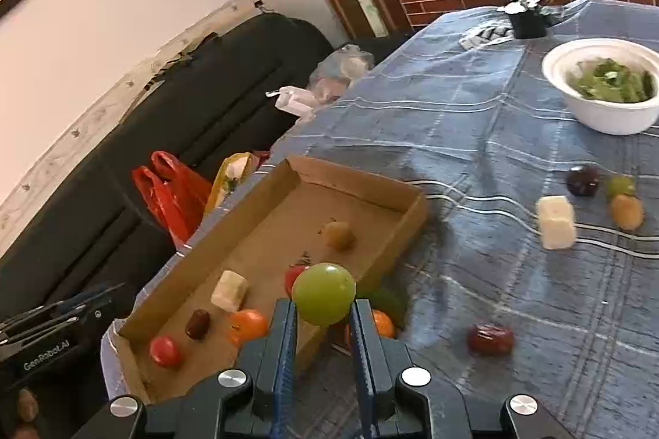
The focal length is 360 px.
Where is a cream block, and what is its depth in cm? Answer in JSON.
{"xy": [555, 221], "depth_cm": 21.1}
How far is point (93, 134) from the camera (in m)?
1.18
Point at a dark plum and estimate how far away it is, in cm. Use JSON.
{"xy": [581, 180], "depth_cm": 22.9}
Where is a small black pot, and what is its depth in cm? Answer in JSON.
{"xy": [529, 21], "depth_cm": 41.5}
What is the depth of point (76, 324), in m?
0.16
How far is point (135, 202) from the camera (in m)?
1.10
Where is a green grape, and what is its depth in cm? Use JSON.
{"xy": [323, 293], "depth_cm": 12.2}
